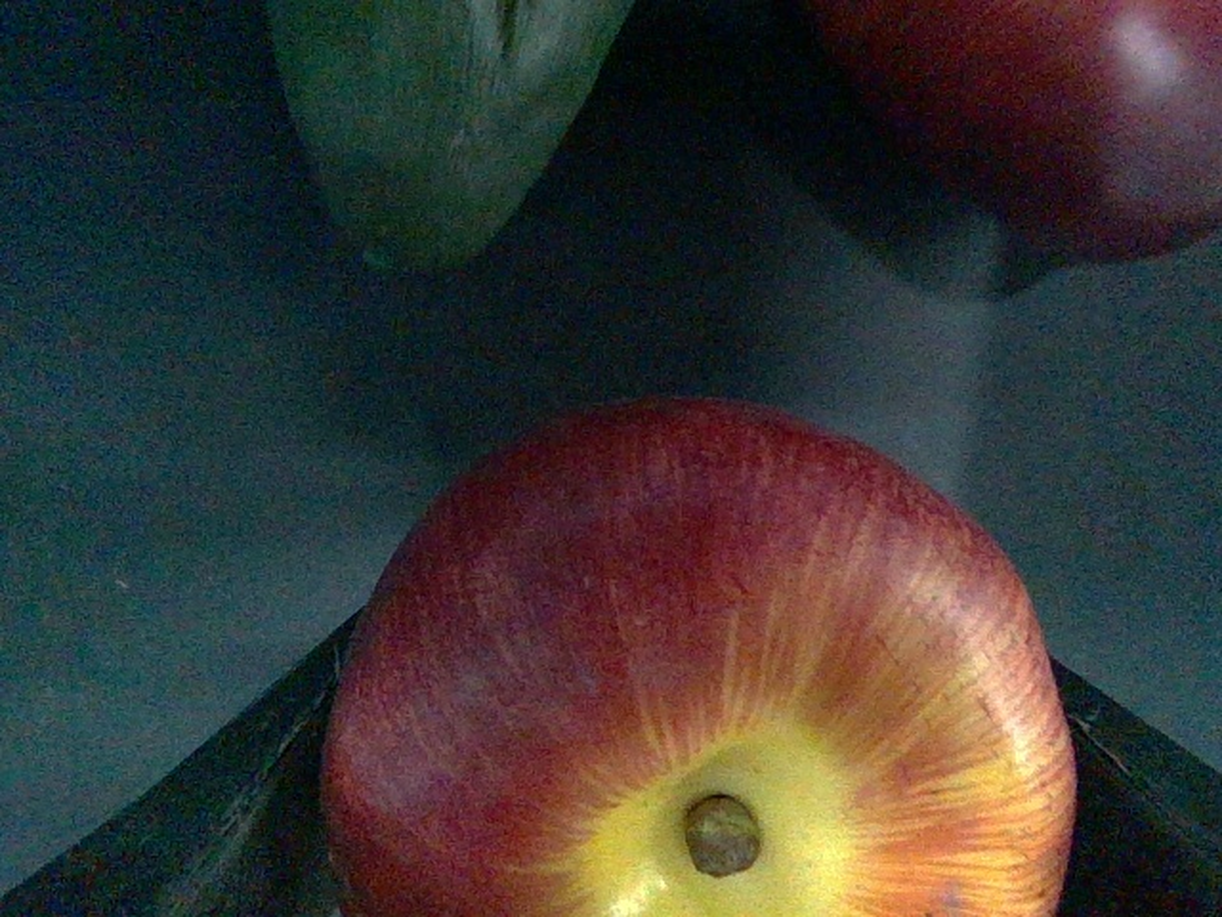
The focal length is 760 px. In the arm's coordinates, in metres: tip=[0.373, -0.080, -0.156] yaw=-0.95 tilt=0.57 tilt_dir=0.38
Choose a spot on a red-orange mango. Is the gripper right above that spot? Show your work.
Red-orange mango: pixel (1032, 115)
Spot straight below the gripper: (671, 638)
Error right in the picture ≈ 0.052 m
Error up in the picture ≈ 0.074 m
Picture right, in the arm's axes = (cos(yaw), sin(yaw)) = (cos(-0.95), sin(-0.95)) = (0.582, -0.813)
Picture up, in the arm's axes = (-sin(yaw), cos(yaw)) = (0.813, 0.582)
Move = error right × picture right + error up × picture up = 0.052 × (0.582, -0.813) + 0.074 × (0.813, 0.582) = (0.090, 0.001) m
New position = tip + move = (0.373, -0.080) + (0.090, 0.001) = (0.463, -0.079) m
Distance to move = √(0.090² + 0.001²) = 0.090 m
Lined up (within 0.02 m)? 0.090 ≥ 0.02, so no
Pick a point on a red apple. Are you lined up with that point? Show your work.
Red apple: pixel (669, 612)
Spot straight below the gripper: (671, 638)
Error right in the picture ≈ -0.009 m
Error up in the picture ≈ 0.009 m
Picture right, in the arm's axes = (cos(yaw), sin(yaw)) = (cos(-0.95), sin(-0.95)) = (0.582, -0.813)
Picture up, in the arm's axes = (-sin(yaw), cos(yaw)) = (0.813, 0.582)
Move = error right × picture right + error up × picture up = -0.009 × (0.582, -0.813) + 0.009 × (0.813, 0.582) = (0.002, 0.013) m
New position = tip + move = (0.373, -0.080) + (0.002, 0.013) = (0.375, -0.067) m
Distance to move = √(0.002² + 0.013²) = 0.013 m
Lined up (within 0.02 m)? 0.013 < 0.02, so yes
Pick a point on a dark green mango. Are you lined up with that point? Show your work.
Dark green mango: pixel (430, 115)
Spot straight below the gripper: (671, 638)
Error right in the picture ≈ -0.033 m
Error up in the picture ≈ 0.072 m
Picture right, in the arm's axes = (cos(yaw), sin(yaw)) = (cos(-0.95), sin(-0.95)) = (0.582, -0.813)
Picture up, in the arm's axes = (-sin(yaw), cos(yaw)) = (0.813, 0.582)
Move = error right × picture right + error up × picture up = -0.033 × (0.582, -0.813) + 0.072 × (0.813, 0.582) = (0.039, 0.069) m
New position = tip + move = (0.373, -0.080) + (0.039, 0.069) = (0.412, -0.011) m
Distance to move = √(0.039² + 0.069²) = 0.079 m
Lined up (within 0.02 m)? 0.079 ≥ 0.02, so no
